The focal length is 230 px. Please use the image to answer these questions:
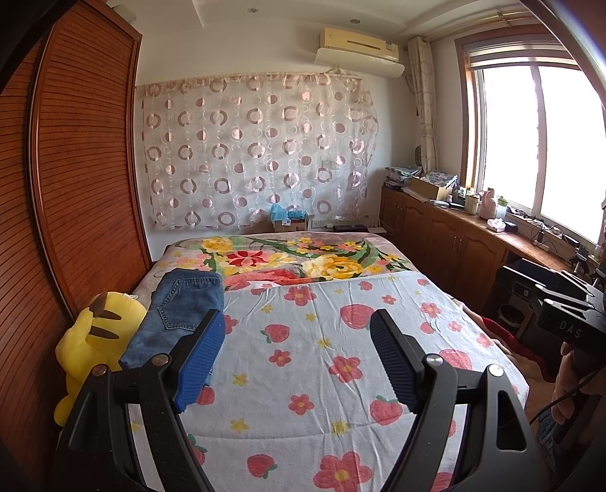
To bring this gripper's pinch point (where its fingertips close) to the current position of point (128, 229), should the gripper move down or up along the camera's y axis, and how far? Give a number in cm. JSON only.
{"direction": "up", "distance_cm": 16.0}

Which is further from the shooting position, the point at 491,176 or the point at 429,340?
the point at 491,176

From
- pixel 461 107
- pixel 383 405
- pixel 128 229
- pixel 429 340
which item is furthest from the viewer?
pixel 461 107

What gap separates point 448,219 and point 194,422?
1.707 m

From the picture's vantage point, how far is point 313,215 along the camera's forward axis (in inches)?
84.24

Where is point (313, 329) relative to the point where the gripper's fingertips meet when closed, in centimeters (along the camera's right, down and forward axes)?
(2.9, 9.9, 27.2)

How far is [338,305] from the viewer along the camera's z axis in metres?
0.463

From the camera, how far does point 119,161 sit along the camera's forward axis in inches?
31.86

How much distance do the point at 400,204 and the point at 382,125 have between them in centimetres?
78.9

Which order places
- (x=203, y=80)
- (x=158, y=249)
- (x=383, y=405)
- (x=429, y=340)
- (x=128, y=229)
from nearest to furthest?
(x=383, y=405) → (x=429, y=340) → (x=128, y=229) → (x=203, y=80) → (x=158, y=249)

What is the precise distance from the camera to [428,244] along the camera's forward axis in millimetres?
1604

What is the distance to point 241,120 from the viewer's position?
1687 millimetres

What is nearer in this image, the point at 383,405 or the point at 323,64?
the point at 383,405

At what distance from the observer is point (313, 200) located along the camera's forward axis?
208.7 cm

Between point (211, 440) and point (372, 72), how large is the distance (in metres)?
2.500

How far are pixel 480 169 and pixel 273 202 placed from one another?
6.064 feet

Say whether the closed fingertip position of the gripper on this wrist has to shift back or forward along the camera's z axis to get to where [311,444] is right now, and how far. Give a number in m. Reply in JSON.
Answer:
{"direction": "forward", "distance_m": 0.082}

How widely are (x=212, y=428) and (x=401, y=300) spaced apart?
0.438 metres

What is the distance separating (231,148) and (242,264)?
116.0cm

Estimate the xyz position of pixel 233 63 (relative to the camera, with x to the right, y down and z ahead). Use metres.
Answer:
(-0.537, -1.632, 1.452)

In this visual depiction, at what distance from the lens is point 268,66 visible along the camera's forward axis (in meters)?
1.514

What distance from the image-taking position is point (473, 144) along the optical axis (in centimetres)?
134.4

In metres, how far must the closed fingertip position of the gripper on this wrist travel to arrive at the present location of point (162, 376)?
0.080

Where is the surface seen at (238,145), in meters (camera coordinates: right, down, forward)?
(-0.493, -0.922, 1.776)

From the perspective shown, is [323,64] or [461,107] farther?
[323,64]

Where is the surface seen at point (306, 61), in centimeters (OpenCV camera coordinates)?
(8.6, -169.8, 153.3)

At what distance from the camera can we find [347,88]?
66.18 inches
